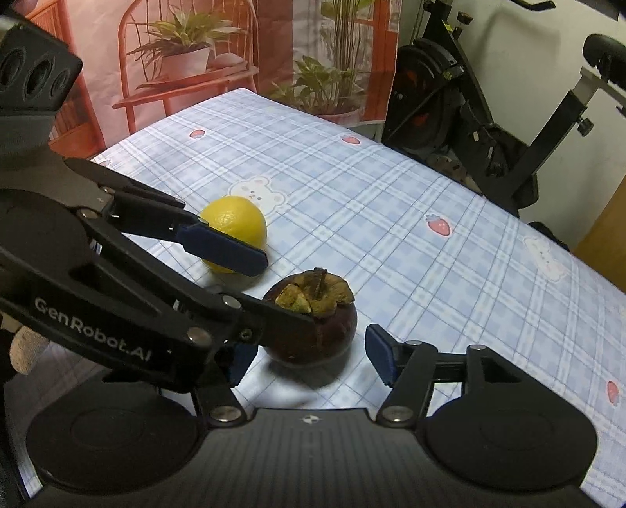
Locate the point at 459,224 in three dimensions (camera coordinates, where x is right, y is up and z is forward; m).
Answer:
(0.132, 0.028, 0.234)

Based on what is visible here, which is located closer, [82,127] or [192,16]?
[192,16]

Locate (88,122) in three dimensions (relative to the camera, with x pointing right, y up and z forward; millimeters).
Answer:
(-636, 386, 609)

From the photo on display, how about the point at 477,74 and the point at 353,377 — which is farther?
the point at 477,74

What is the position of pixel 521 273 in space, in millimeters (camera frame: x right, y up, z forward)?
(176, -14, 198)

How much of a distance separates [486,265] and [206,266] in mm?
213

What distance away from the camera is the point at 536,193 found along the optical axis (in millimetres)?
617

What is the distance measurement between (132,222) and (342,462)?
156 millimetres

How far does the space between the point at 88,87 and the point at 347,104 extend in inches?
31.93

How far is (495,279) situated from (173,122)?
0.447 m

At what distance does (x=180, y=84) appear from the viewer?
0.671 m

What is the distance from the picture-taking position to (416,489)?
0.033 meters

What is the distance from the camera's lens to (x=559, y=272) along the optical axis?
0.649 feet

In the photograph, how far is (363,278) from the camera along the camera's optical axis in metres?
0.196

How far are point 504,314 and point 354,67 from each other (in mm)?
887

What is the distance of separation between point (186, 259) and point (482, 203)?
275mm

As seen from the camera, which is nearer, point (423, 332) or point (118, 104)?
point (423, 332)

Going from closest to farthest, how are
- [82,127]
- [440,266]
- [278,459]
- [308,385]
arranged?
[278,459] → [308,385] → [440,266] → [82,127]

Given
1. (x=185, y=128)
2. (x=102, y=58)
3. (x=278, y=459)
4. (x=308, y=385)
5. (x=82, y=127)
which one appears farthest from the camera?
(x=82, y=127)

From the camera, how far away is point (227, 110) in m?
0.391

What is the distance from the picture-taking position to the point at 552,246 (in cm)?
22.0

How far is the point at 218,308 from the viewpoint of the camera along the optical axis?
87 millimetres

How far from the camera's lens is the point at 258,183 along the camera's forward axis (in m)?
0.265
